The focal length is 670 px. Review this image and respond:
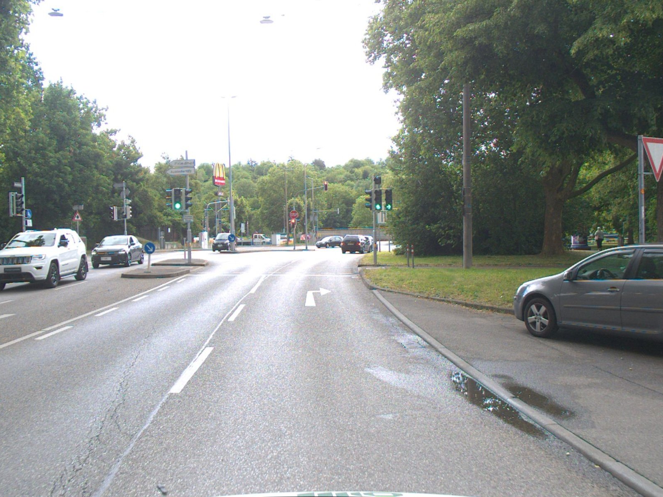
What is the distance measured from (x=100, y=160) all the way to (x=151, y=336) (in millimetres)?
52977

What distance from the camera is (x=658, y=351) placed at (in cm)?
938

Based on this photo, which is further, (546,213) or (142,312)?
(546,213)

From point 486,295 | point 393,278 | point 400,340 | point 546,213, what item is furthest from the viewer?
point 546,213

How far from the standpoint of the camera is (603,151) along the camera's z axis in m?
19.3

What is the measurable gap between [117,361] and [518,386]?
16.1 ft

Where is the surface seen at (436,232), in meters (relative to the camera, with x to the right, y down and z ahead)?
(6.00, -0.87, 38.39)

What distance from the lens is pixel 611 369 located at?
8.20m

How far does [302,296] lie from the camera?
17.5 m

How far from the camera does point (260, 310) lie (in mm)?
14362

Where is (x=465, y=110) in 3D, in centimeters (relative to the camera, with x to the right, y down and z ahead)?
(532, -519, 2661)

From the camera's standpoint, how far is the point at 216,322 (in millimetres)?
12402

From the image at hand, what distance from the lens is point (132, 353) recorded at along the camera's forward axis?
30.0ft

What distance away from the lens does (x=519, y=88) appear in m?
20.1

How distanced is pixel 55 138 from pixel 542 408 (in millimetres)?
62410

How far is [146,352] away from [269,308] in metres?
5.59

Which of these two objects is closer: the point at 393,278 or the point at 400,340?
the point at 400,340

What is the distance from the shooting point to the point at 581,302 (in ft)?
32.2

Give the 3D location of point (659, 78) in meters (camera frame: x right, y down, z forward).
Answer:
(8.57, -4.26, 17.70)

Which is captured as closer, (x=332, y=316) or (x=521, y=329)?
(x=521, y=329)

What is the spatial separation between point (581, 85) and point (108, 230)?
181 ft

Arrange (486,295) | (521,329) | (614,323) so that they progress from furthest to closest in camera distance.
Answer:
(486,295) > (521,329) > (614,323)

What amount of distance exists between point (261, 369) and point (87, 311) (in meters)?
7.25
